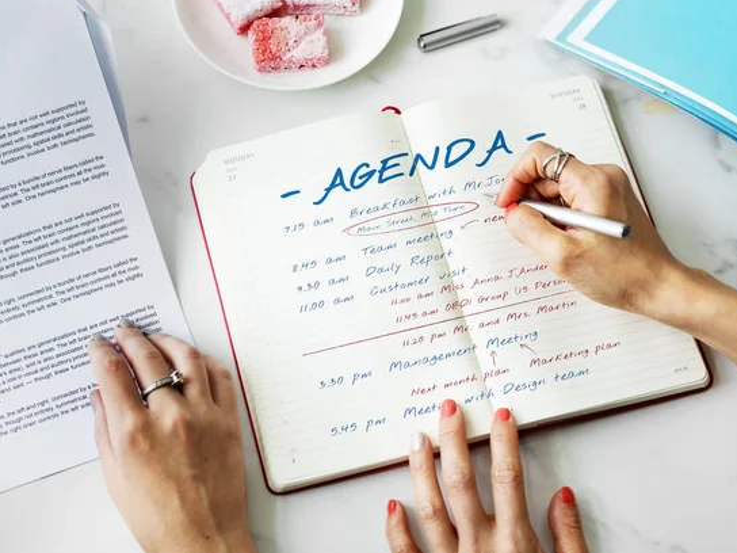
Between the pen cap near (458,33) and the sugar-coated candy cube near (289,44), how far is it? Answer: 113 millimeters.
Check whether the open notebook near (412,285) measures more than 400 millimeters from side to side. Answer: No.
Tell me the width of the pen cap near (458,33) in the real world. Answer: 11 millimeters.
camera to the sugar-coated candy cube near (289,44) distance pls Answer: 697 millimeters.
Give me the range from the camera to the pen cap near (458,33). Answer: 729 millimeters.
